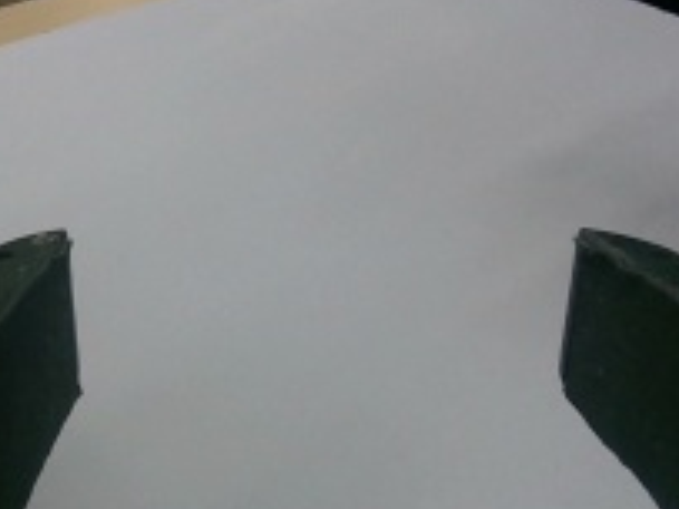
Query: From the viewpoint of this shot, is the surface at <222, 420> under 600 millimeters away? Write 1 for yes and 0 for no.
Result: 1
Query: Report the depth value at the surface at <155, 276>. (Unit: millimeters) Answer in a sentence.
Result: Along the camera's viewing axis, the surface at <155, 276> is 329 millimeters out.
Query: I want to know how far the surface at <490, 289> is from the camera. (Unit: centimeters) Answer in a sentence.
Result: The depth of the surface at <490, 289> is 35 centimeters.
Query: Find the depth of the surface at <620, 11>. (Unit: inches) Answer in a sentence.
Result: The depth of the surface at <620, 11> is 23 inches.
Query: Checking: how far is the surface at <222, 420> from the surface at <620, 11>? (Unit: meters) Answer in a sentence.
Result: From the surface at <222, 420> to the surface at <620, 11> it is 0.48 meters.
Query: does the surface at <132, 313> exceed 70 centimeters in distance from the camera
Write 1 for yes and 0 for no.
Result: 0
